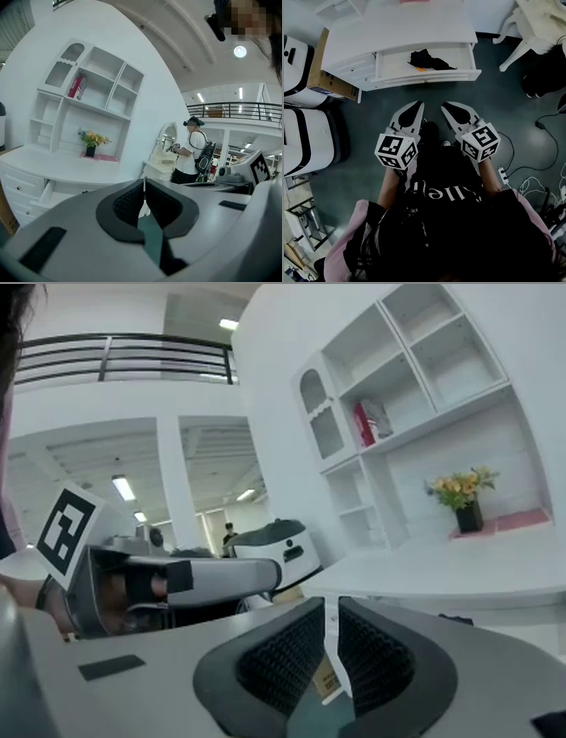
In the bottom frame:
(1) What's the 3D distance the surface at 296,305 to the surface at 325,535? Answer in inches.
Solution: Just about 79.8 inches.
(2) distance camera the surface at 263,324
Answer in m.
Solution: I'd say 1.771 metres.
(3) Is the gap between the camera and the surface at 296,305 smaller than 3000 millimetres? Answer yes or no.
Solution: yes
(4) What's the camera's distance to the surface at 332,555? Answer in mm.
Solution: Approximately 1634 millimetres.
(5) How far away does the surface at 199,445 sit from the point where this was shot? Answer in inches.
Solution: Approximately 120.4 inches.
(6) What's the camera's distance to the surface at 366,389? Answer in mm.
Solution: Depth: 886 millimetres.
